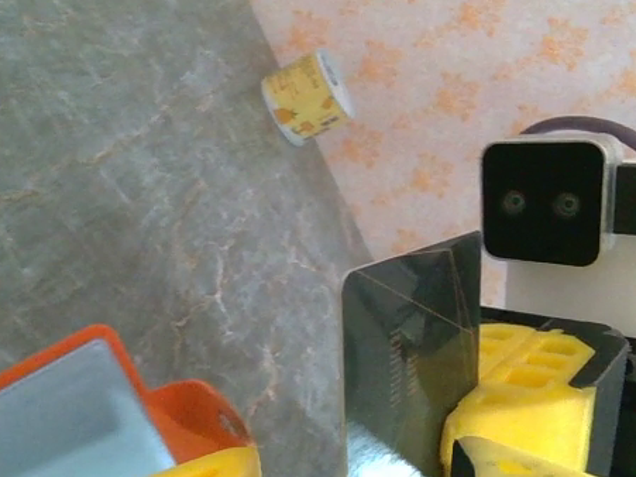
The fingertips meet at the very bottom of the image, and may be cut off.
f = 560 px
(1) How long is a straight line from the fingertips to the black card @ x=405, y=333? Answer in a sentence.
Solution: Measured at the fingertips, my distance to the black card @ x=405, y=333 is 0.024 m.
